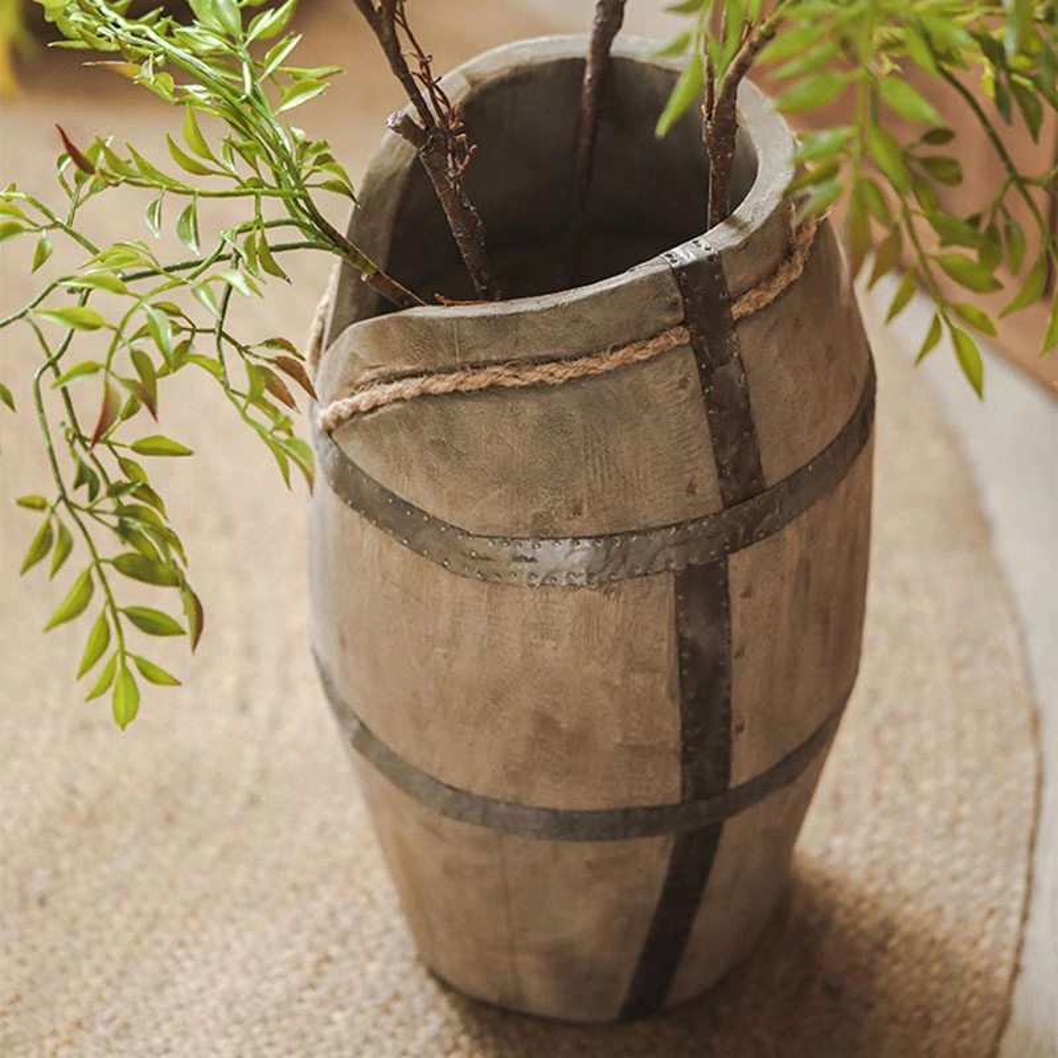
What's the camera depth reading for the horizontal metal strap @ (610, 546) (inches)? 36.0 in.
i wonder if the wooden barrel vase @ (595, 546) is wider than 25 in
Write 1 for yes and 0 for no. 0
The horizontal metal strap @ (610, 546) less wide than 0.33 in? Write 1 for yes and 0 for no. 0
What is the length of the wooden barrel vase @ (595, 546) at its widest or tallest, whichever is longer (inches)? 17.4 in.
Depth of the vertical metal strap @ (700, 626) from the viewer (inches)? 37.0 in.
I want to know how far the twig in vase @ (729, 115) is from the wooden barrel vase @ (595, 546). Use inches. 7.5 in.
